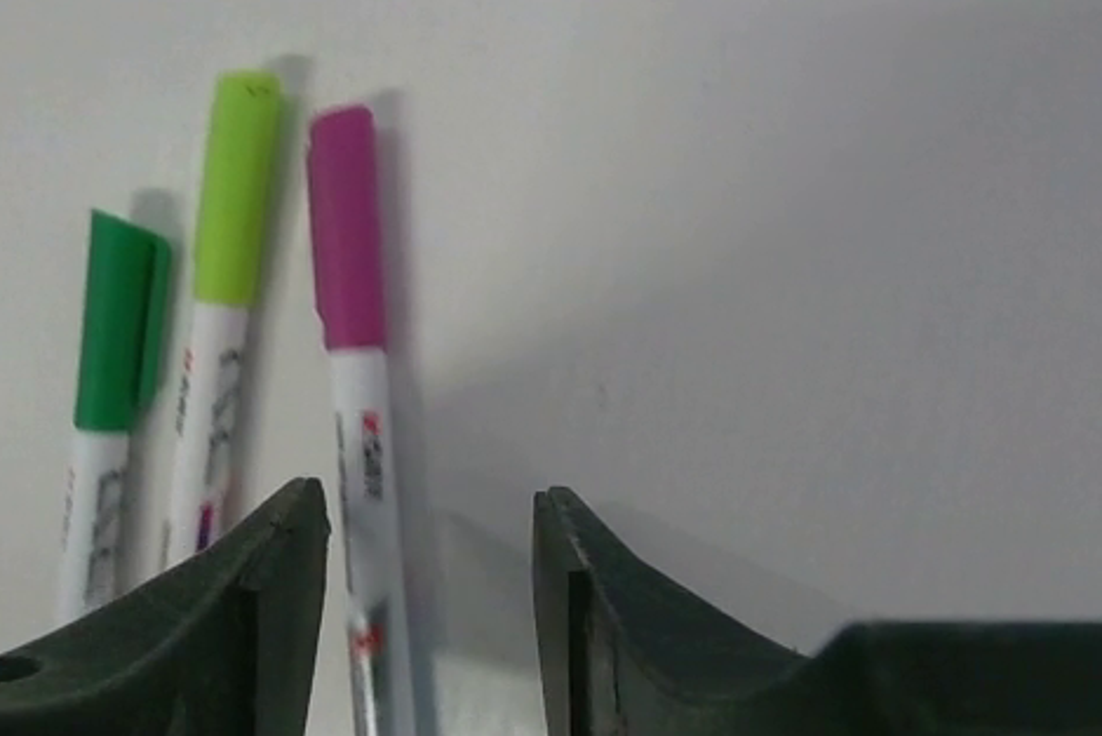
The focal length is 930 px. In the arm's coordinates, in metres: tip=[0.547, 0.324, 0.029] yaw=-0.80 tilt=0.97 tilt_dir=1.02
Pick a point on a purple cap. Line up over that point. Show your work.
Purple cap: at (341, 137)
Spot straight below the gripper: (469, 490)
Error right in the picture ≈ -0.021 m
Error up in the picture ≈ 0.061 m
Picture right, in the arm's axes = (cos(yaw), sin(yaw)) = (cos(-0.80), sin(-0.80)) = (0.697, -0.717)
Picture up, in the arm's axes = (-sin(yaw), cos(yaw)) = (0.717, 0.697)
Move = error right * picture right + error up * picture up = -0.021 * (0.697, -0.717) + 0.061 * (0.717, 0.697) = (0.029, 0.058) m
Goal = tip + move = (0.547, 0.324) + (0.029, 0.058) = (0.576, 0.382) m
Distance to move = sqrt(0.029^2 + 0.058^2) = 0.065 m
Lined up to begin with (within 0.02 m)? 0.065 >= 0.02, so no
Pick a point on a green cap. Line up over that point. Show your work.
Green cap: at (123, 290)
Spot straight below the gripper: (469, 490)
Error right in the picture ≈ -0.066 m
Error up in the picture ≈ 0.036 m
Picture right, in the arm's axes = (cos(yaw), sin(yaw)) = (cos(-0.80), sin(-0.80)) = (0.697, -0.717)
Picture up, in the arm's axes = (-sin(yaw), cos(yaw)) = (0.717, 0.697)
Move = error right * picture right + error up * picture up = -0.066 * (0.697, -0.717) + 0.036 * (0.717, 0.697) = (-0.020, 0.072) m
Goal = tip + move = (0.547, 0.324) + (-0.020, 0.072) = (0.527, 0.396) m
Distance to move = sqrt((-0.020)^2 + 0.072^2) = 0.075 m
Lined up to begin with (within 0.02 m)? 0.075 >= 0.02, so no
